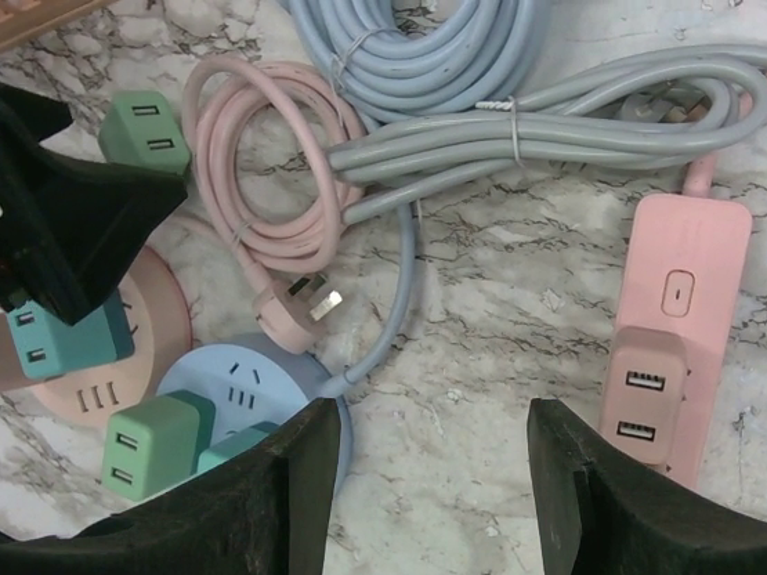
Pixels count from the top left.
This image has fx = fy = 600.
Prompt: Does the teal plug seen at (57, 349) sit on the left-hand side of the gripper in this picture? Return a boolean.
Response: true

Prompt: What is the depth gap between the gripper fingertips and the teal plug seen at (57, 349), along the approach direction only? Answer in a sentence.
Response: To be level with the teal plug seen at (57, 349), the gripper must still advance 9.4 cm.

